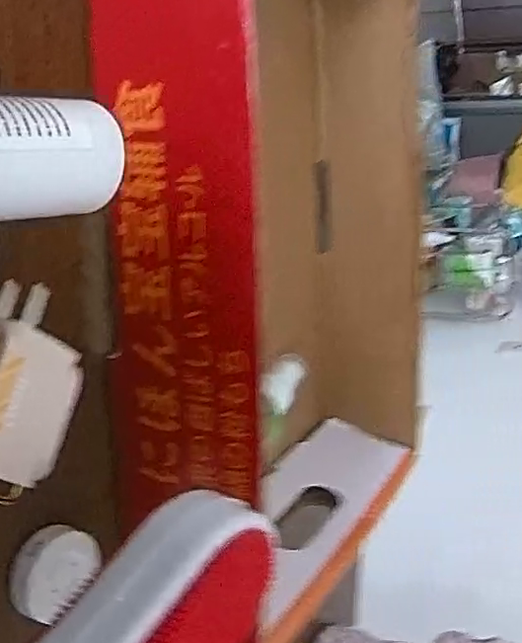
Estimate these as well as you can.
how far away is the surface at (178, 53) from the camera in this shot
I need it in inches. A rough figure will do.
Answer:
about 9 inches
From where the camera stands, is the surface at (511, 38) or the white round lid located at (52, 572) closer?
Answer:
the white round lid located at (52, 572)
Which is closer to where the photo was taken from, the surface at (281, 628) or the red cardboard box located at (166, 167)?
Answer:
the red cardboard box located at (166, 167)
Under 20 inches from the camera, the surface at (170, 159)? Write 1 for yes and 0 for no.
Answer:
1
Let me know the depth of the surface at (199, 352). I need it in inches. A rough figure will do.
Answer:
about 10 inches
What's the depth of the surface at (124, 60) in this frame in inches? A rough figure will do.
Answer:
about 10 inches
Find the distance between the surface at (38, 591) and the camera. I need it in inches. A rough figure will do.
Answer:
about 10 inches
